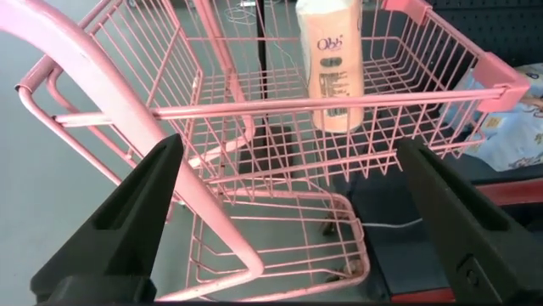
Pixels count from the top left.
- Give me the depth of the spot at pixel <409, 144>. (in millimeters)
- 119 mm
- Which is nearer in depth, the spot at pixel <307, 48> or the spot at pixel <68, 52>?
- The spot at pixel <68, 52>
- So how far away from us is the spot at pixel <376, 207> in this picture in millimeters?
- 868 mm
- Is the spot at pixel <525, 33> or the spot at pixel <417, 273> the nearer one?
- The spot at pixel <525, 33>
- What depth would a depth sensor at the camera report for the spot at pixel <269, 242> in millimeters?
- 886 mm
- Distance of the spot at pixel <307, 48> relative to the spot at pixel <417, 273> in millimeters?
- 694 mm
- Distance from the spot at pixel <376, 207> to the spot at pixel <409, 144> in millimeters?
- 811 mm
